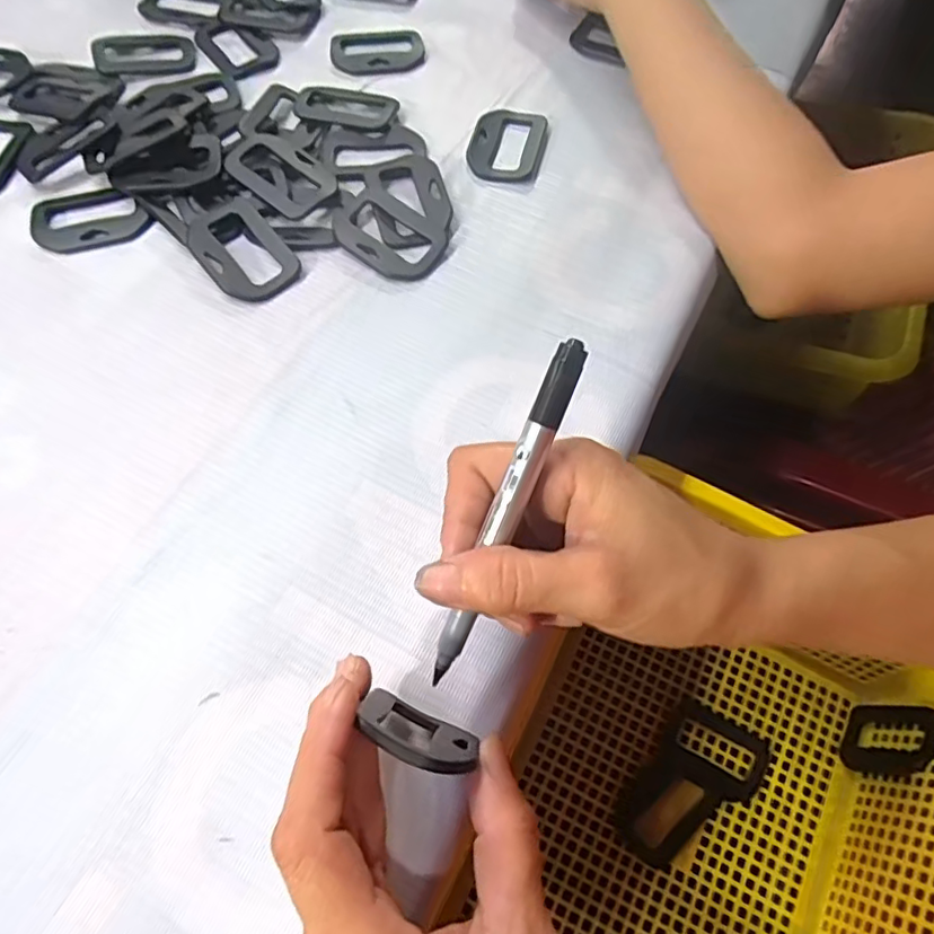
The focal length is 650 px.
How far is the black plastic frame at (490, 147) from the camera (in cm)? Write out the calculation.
Edges: (467, 146), (546, 146)
Physical size ≈ 4.8 cm
Size in pixels = 546 - 467 = 79 px
Depth = focal length × physical size / size in pixels = 650 × 4.8 / 79 = 39.5 cm
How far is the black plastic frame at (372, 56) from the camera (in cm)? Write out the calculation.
Edges: (330, 56), (425, 50)
Physical size ≈ 6.3 cm
Size in pixels = √((425 - 330)² + (56 - 50)²) = 95 px
Depth = focal length × physical size / size in pixels = 650 × 6.3 / 95 = 43.1 cm
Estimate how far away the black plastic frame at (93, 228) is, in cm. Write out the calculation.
Edges: (31, 235), (147, 212)
Physical size ≈ 6.5 cm
Size in pixels = √((147 - 31)² + (235 - 212)²) = 118 px
Depth = focal length × physical size / size in pixels = 650 × 6.5 / 118 = 35.8 cm
